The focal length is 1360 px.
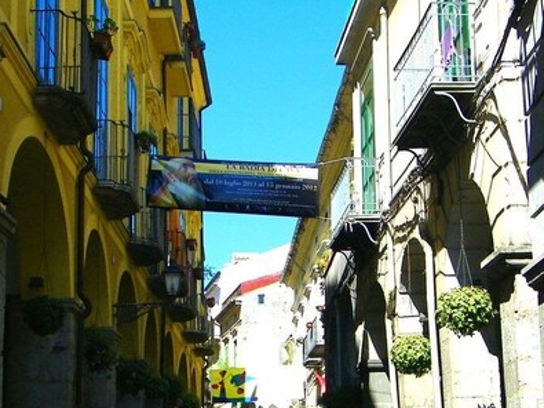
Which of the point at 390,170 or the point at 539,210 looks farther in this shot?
the point at 390,170

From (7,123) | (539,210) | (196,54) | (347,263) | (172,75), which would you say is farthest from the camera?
(196,54)

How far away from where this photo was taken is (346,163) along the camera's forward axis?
24.8 meters

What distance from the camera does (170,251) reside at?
32607 mm

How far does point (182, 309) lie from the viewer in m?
31.4

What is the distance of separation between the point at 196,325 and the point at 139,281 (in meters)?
14.4

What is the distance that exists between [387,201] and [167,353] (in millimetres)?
13920

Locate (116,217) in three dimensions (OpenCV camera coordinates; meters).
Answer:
(-2.44, 0.20, 21.21)

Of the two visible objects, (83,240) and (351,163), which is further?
(351,163)

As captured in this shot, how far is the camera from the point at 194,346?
4437 cm

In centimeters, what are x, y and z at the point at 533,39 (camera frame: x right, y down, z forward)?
(227, -143, 1187)

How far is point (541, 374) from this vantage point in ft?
41.2

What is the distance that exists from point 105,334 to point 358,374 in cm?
825

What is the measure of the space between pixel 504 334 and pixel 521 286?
66 cm

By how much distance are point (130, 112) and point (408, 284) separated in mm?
7464

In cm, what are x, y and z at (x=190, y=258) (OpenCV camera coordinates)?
(-240, 161, 4000)

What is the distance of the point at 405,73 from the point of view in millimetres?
17385

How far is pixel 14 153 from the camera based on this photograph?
14.1 m

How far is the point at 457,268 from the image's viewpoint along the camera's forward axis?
17.6 metres

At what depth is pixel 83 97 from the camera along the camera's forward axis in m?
15.6

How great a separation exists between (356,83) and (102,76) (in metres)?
6.79

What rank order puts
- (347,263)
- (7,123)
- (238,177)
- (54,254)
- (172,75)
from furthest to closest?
(172,75), (347,263), (238,177), (54,254), (7,123)

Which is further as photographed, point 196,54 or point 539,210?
point 196,54
